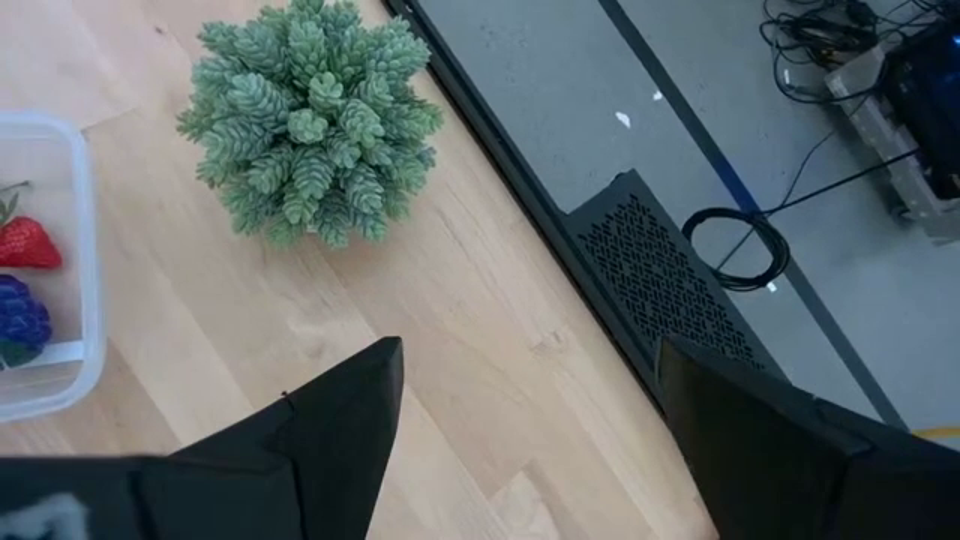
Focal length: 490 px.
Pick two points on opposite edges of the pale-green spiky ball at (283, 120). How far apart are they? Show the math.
Physical size ≈ 14.5 cm
Edge pixels: (180, 115), (436, 129)
Size in pixels = √((436 − 180)² + (129 − 115)²) = 256 px
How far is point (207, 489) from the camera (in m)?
0.043
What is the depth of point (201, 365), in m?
0.325
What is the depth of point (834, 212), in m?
1.730
